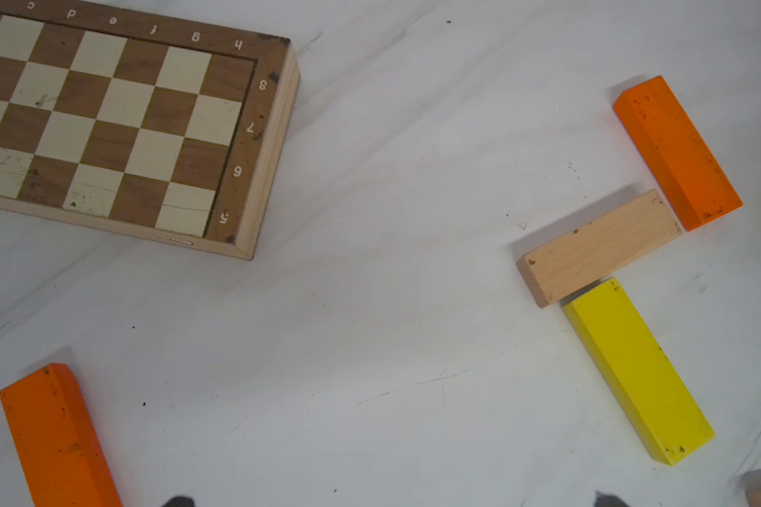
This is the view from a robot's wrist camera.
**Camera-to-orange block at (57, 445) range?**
204 millimetres

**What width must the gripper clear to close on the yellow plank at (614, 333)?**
32 millimetres

